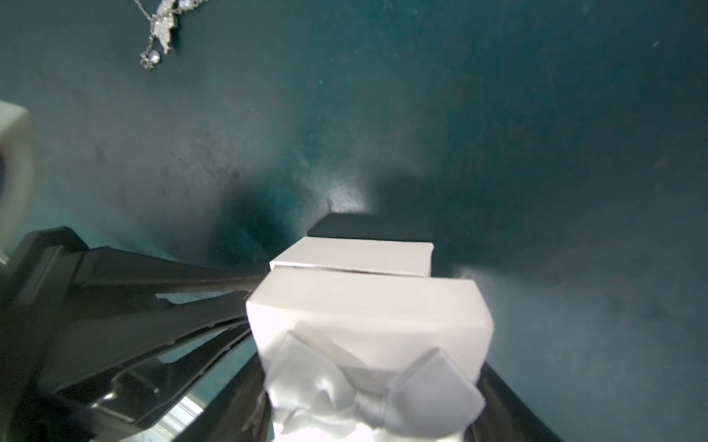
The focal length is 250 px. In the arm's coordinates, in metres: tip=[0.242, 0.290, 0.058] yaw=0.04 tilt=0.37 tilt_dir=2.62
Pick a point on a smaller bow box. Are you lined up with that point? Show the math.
Smaller bow box: pixel (372, 336)
Going straight down, the gripper lands at: (361, 357)
Gap right in the picture ~ 0.009 m
Gap up in the picture ~ 0.027 m
Picture right, in the arm's axes = (cos(yaw), sin(yaw)) = (cos(0.04), sin(0.04)) = (0.999, 0.040)
Picture up, in the arm's axes = (-sin(yaw), cos(yaw)) = (-0.040, 0.999)
Move = gap right * picture right + gap up * picture up = 0.009 * (0.999, 0.040) + 0.027 * (-0.040, 0.999) = (0.008, 0.027) m
New position = tip + move = (0.242, 0.290) + (0.008, 0.027) = (0.250, 0.317) m
Length of the move = sqrt(0.008**2 + 0.027**2) = 0.028 m
Lined up (within 0.02 m)? 0.028 >= 0.02, so no
